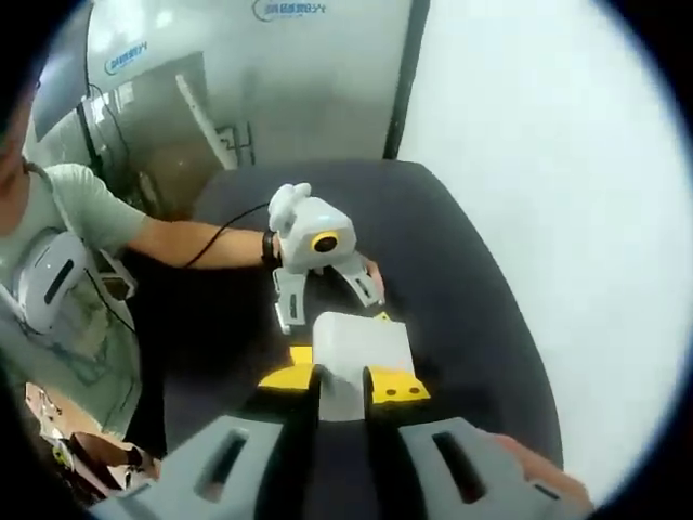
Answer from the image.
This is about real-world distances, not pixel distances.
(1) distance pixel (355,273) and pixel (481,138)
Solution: 48.7cm
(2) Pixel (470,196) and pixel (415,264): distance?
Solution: 28.3cm
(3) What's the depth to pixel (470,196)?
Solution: 52.7cm
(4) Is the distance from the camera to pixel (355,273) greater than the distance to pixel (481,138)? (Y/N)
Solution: N
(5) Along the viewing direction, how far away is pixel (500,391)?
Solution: 27.7cm
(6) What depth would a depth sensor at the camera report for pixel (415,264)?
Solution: 42.9cm
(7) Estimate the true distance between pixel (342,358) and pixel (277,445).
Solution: 8.0cm
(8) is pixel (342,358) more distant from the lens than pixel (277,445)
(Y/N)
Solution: Y
